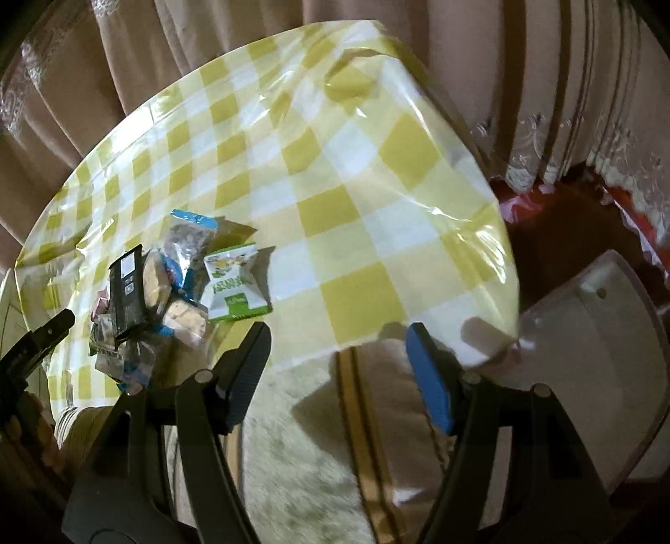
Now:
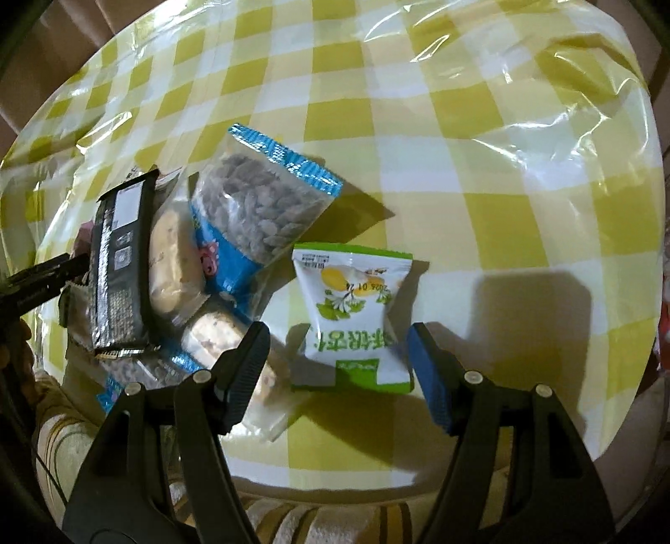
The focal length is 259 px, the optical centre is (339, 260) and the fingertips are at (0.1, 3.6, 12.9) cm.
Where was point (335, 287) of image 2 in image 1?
[221, 266]
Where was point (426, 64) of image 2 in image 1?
[279, 131]
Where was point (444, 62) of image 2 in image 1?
[288, 125]
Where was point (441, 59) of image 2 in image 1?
[286, 124]
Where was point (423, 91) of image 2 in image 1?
[278, 151]
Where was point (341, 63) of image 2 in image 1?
[234, 151]
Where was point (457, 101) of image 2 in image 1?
[296, 148]
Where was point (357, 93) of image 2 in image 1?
[242, 169]
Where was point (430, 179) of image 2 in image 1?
[278, 203]
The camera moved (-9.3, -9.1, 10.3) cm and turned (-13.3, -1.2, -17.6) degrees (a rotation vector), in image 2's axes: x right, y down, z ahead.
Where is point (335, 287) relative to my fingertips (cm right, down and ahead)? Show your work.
In image 1: (221, 266)
Lens distortion: small
Without the rotation = (221, 266) rotated by (13.3, 1.2, 17.6) degrees = (236, 170)
Shift in y = 170 - 287 = -117 px
Pixels from centre = 170 - 260 = -90 px
Depth = (focal length × move down - pixels from centre × move ahead) / shift = (259 × (-9.1) - (-90) × 10.3) / (-117) = (-2356.9 - (-927)) / (-117) = -1429.9 / (-117) = 12.2 cm
Right of the camera = (x - centre x) × depth / focal length = (335 - 339) × 12.2 / 259 = -0.2 cm
Down from the camera = (y - centre y) × depth / focal length = (287 - 260) × 12.2 / 259 = 1.3 cm
From the fingertips = (right, down, depth) - fingertips = (-0.2, 1.3, 12.2) - (0.1, 3.6, 12.9) = (-0.3, -2.3, -0.7) cm
Between the fingers? no
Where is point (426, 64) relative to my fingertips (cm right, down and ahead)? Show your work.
In image 1: (279, 131)
Lens distortion: too large to triangulate
Depth by eye ≈ 18.9 cm
Right of the camera ≈ 8.5 cm
Down from the camera ≈ -19.3 cm
From the fingertips = (right, down, depth) - fingertips = (8.5, -19.3, 18.9) - (0.1, 3.6, 12.9) = (8.4, -22.9, 6.0) cm
Between the fingers? no
